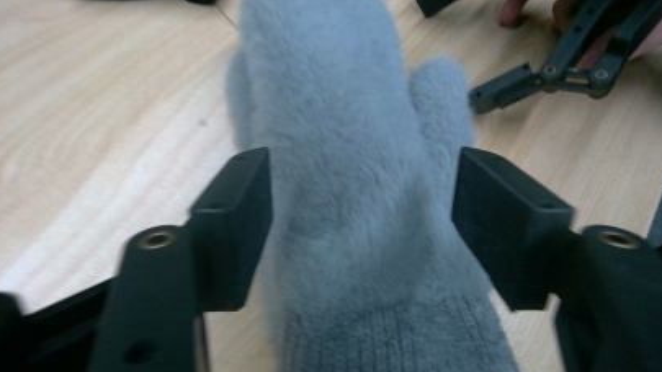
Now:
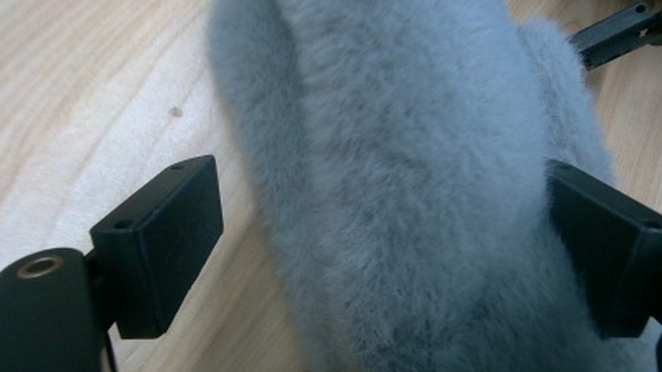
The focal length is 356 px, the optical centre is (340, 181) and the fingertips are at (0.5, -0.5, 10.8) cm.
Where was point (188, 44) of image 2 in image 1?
[215, 81]
